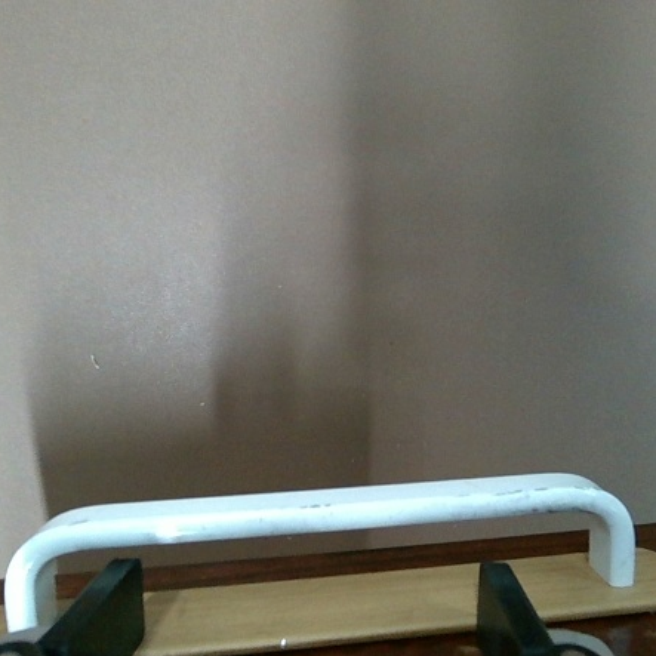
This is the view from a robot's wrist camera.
what's the side-to-side gap from the fingers to the white handle
Give it in metres. Return JSON. Count right as positive. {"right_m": 0.053}
Seen from my wrist camera, is the white handle above or below my line, and how far, in metres? Return JSON. Positive means up. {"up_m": 0.023}
